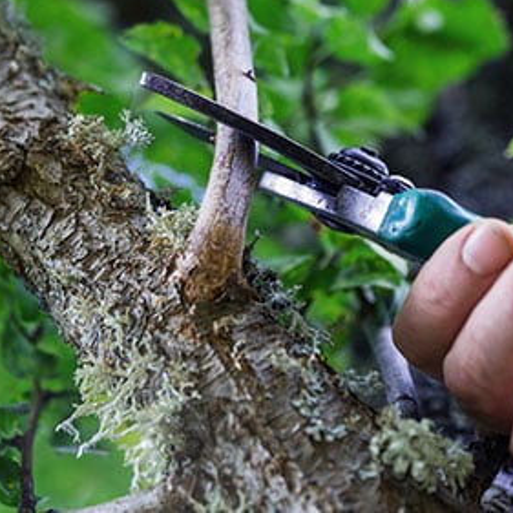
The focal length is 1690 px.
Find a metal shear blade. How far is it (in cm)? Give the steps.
Position in the image: (252, 130)
Endpoints: (143, 75), (366, 187)
Span in pixels = sqrt((366 - 143)**2 + (187 - 75)**2) = 250 px
True span ~ 6.6 cm
Distance = focal length * true span / span in pixels = 1690 * 6.6 / 250 = 44.6 cm
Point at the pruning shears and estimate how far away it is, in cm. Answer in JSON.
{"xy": [426, 227], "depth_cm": 44.2}
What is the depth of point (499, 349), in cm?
42.0
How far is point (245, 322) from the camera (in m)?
0.439
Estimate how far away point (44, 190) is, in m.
0.474
